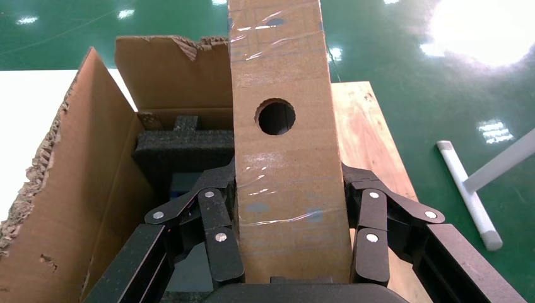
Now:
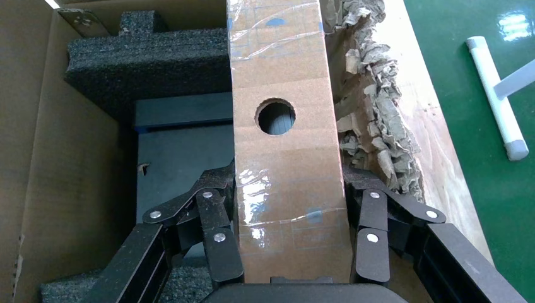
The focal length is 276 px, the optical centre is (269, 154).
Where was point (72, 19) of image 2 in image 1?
[143, 117]
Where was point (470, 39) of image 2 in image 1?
[439, 142]
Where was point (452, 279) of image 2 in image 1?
on the gripper
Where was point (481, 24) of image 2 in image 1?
[447, 131]
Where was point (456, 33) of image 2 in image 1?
[427, 137]
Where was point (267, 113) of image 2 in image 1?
moved
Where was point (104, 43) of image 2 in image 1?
[163, 134]
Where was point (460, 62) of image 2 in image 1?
[433, 161]
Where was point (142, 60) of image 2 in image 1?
[186, 147]
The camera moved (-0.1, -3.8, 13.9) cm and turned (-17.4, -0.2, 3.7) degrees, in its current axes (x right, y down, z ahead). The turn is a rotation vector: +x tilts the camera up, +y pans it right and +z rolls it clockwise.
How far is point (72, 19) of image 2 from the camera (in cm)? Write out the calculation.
Same point in image 1: (143, 117)
Lens distortion: small
With the camera's turn undone = (143, 117) rotated by (17.4, 0.2, -3.7) degrees = (128, 35)
Disparity in x = 128 - 72 = 56 px
Pixels from centre = 128 - 269 = -141 px
Depth = (focal length · move right - pixels from centre · move ahead) / disparity = (276 · (-0.1) - (-141) · 13.9) / 56 = (-27.6 - (-1959.9)) / 56 = 1932.3 / 56 = 34.5 cm
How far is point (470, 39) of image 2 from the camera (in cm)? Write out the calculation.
Same point in image 1: (439, 142)
Lens distortion: small
With the camera's turn undone = (439, 142) rotated by (17.4, 0.2, -3.7) degrees = (448, 42)
Disparity in x = 448 - 470 = -22 px
Pixels from centre = 448 - 269 = 179 px
Depth = (focal length · move right - pixels from centre · move ahead) / disparity = (276 · (-0.1) - 179 · 13.9) / (-22) = (-27.6 - 2488.1) / (-22) = -2515.7 / (-22) = 114.3 cm
